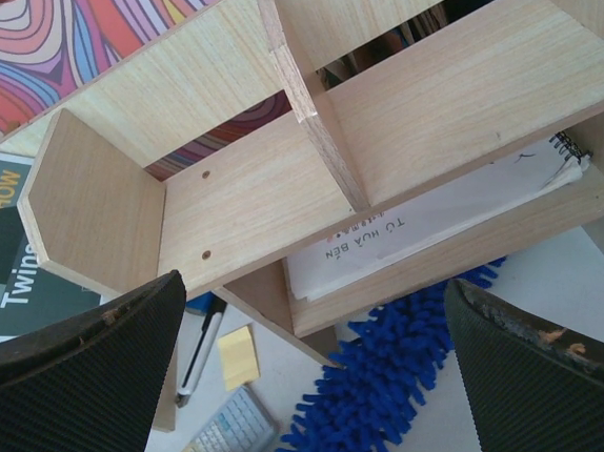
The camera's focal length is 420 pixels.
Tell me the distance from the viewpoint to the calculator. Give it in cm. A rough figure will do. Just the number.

49

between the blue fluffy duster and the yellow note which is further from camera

yellow note

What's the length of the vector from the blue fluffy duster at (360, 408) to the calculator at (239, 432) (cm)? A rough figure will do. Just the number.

23

